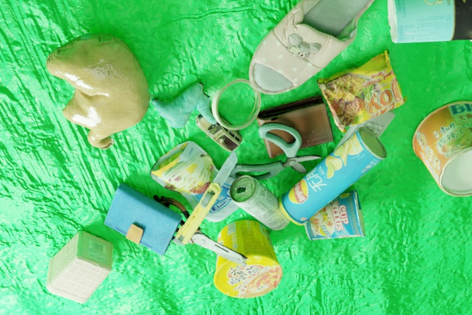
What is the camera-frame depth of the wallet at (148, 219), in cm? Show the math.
Opposite edges: (112, 201), (173, 236)
Real size across the view ~ 13.3 cm
Size in pixels = sqrt((173 - 112)**2 + (236 - 201)**2) = 70 px
Focal length ~ 610 px
Depth = focal length * real size / size in pixels = 610 * 13.3 / 70 = 115.9 cm
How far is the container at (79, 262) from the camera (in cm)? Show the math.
Opposite edges: (102, 238), (56, 295)
Real size across the view ~ 14.5 cm
Size in pixels = sqrt((102 - 56)**2 + (295 - 238)**2) = 73 px
Depth = focal length * real size / size in pixels = 610 * 14.5 / 73 = 121.2 cm
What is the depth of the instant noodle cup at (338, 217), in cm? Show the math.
Opposite edges: (305, 225), (363, 225)
Real size across the view ~ 11.6 cm
Size in pixels = 363 - 305 = 58 px
Depth = focal length * real size / size in pixels = 610 * 11.6 / 58 = 122.0 cm
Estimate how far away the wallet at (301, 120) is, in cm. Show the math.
Opposite edges: (259, 125), (326, 106)
Real size across the view ~ 12.3 cm
Size in pixels = sqrt((326 - 259)**2 + (125 - 106)**2) = 70 px
Depth = focal length * real size / size in pixels = 610 * 12.3 / 70 = 107.2 cm
